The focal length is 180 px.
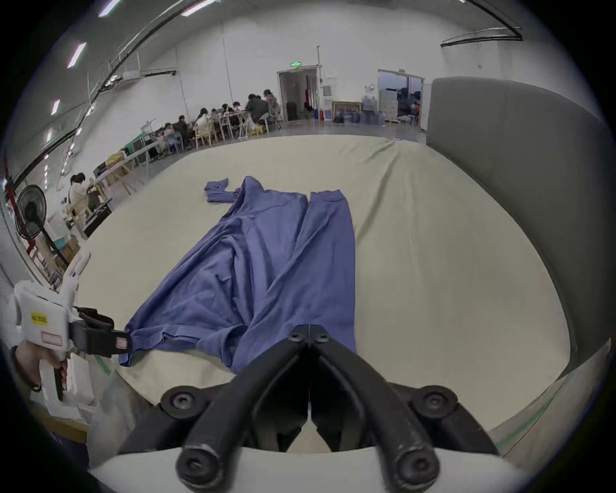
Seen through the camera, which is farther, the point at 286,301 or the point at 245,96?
the point at 245,96

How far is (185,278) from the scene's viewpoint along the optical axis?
0.294 metres

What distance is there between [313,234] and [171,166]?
4.860 ft

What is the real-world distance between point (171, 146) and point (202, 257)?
7151 mm

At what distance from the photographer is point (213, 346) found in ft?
0.642

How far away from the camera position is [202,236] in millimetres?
389

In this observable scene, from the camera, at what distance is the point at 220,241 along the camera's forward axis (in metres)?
0.348

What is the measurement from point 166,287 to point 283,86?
301.71 inches

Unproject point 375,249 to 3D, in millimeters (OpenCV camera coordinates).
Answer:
(124, 5, 321)

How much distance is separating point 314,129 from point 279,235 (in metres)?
5.037

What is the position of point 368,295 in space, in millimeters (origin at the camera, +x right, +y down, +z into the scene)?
(90, 72, 257)

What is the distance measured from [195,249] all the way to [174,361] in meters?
0.229

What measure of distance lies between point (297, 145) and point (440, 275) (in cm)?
94.6

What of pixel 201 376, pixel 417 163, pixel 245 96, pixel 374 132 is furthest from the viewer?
pixel 245 96

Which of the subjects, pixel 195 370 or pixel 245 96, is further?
pixel 245 96

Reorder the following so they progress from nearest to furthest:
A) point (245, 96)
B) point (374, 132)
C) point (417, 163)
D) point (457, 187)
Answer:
point (457, 187) < point (417, 163) < point (374, 132) < point (245, 96)

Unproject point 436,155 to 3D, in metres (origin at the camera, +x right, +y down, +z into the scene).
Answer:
(0.722, -0.510, 0.773)

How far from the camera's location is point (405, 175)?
557 millimetres

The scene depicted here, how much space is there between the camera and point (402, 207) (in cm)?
41.3

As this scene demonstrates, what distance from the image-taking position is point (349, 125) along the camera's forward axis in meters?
4.755

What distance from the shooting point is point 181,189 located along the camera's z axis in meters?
0.647

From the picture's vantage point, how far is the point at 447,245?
1.020ft

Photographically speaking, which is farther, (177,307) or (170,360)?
(177,307)
